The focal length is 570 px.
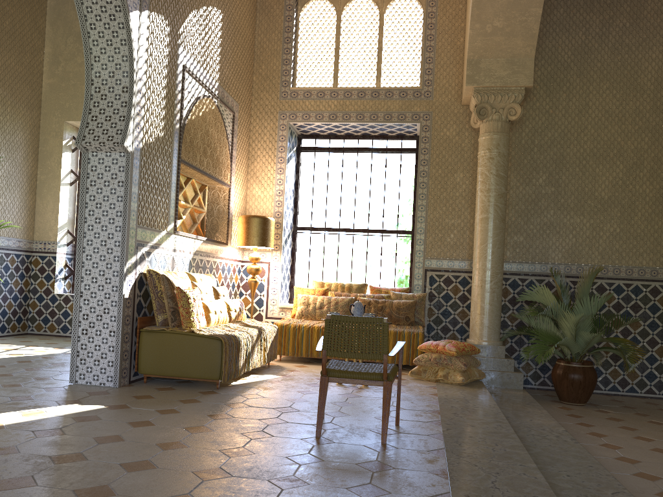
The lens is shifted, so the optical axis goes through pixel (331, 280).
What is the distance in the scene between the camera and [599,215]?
1133cm

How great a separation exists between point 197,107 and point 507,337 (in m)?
7.02

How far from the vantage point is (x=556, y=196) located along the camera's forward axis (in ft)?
37.6

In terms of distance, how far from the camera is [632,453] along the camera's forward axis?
7018mm

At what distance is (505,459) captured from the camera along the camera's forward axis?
17.1ft

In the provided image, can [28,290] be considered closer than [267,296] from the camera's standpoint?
No

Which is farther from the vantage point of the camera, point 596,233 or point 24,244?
point 24,244

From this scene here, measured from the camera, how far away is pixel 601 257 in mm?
11313

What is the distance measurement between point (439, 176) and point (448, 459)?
308 inches

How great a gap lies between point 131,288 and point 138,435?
293cm

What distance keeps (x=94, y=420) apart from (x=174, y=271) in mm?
3671

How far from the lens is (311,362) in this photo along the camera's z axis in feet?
36.4

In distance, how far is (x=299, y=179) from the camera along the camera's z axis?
13.3 metres

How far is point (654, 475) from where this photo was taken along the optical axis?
20.3 ft

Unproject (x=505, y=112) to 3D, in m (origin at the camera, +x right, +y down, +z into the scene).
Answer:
(3.27, -3.15, 10.75)

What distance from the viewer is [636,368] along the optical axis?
1117 cm

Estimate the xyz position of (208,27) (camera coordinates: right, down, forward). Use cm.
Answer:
(-214, -441, 998)

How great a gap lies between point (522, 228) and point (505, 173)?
1343 millimetres

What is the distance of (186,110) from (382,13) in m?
5.49

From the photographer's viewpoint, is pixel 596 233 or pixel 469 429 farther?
pixel 596 233

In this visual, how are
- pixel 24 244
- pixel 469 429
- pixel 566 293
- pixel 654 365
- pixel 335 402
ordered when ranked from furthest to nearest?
pixel 24 244, pixel 654 365, pixel 566 293, pixel 335 402, pixel 469 429

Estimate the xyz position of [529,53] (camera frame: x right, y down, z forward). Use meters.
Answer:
(3.62, -4.15, 10.47)

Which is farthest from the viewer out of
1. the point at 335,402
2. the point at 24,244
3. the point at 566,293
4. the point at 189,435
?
the point at 24,244
